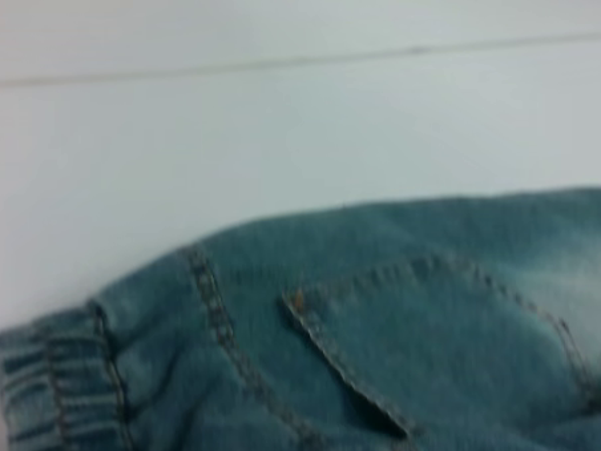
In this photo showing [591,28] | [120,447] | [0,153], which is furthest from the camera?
[591,28]

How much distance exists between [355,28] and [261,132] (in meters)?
0.175

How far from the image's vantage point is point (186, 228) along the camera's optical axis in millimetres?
375

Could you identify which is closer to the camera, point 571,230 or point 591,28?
point 571,230

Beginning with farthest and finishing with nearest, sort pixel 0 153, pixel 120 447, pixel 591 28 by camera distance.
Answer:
pixel 591 28
pixel 0 153
pixel 120 447

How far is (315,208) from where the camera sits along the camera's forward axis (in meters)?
0.418

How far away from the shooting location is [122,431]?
0.283m

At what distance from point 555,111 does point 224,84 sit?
0.259m

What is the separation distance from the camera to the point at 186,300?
0.333m

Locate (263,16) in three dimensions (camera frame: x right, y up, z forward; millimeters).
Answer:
(-25, 141, 550)

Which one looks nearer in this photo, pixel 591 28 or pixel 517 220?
pixel 517 220

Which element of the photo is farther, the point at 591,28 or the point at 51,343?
the point at 591,28

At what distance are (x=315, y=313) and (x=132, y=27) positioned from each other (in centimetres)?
22.9

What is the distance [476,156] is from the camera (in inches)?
20.17

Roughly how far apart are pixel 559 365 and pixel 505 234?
3.32 inches

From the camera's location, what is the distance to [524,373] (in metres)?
0.371

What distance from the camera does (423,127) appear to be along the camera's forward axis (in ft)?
1.697

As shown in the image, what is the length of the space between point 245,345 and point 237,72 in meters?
0.210

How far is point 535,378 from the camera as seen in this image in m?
0.371

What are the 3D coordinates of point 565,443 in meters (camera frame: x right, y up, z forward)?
(0.106, -0.088, 0.333)

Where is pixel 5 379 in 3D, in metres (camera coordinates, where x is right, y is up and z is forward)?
(-0.104, -0.055, 0.281)

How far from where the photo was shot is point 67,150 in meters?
0.383

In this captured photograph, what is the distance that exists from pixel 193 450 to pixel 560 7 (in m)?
0.620
